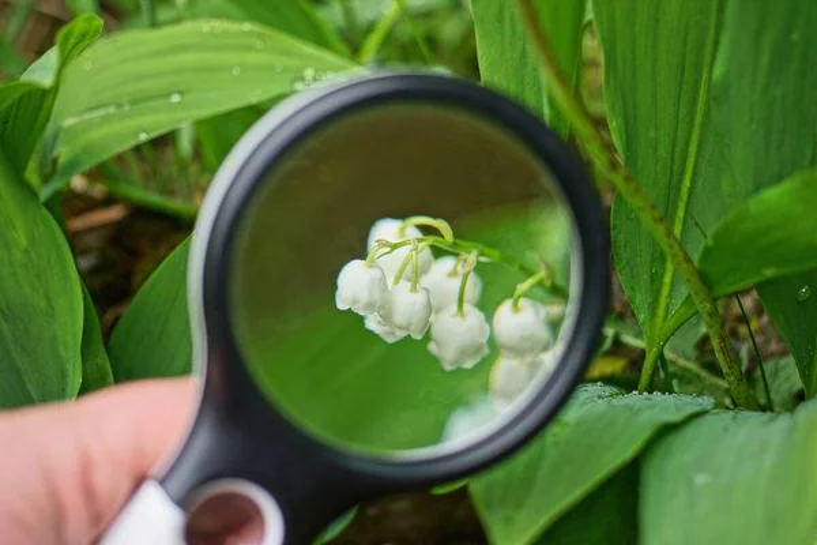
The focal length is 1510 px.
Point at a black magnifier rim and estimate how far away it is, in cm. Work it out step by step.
Location: (492, 115)
Edges: (263, 139), (569, 393)
Size in the image = sqrt((569 - 263)^2 + (393 - 139)^2) = 398 px
Real size ≈ 7.3 cm
Depth = focal length * real size / size in the image = 1510 * 7.3 / 398 = 27.7 cm
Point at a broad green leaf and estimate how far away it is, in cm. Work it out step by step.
Location: (173, 83)
Edges: (51, 127), (334, 53)
Size in the image = sqrt((334 - 51)^2 + (127 - 53)^2) = 293 px
Real size ≈ 7.3 cm
Depth = focal length * real size / size in the image = 1510 * 7.3 / 293 = 37.6 cm
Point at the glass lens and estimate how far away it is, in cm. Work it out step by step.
Location: (403, 279)
Edges: (294, 421), (509, 135)
Size in the image = sqrt((509 - 294)^2 + (421 - 135)^2) = 358 px
Real size ≈ 7.8 cm
Depth = focal length * real size / size in the image = 1510 * 7.8 / 358 = 32.9 cm
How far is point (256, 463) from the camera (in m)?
0.280
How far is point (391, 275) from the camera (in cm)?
33.2
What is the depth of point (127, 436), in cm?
31.3
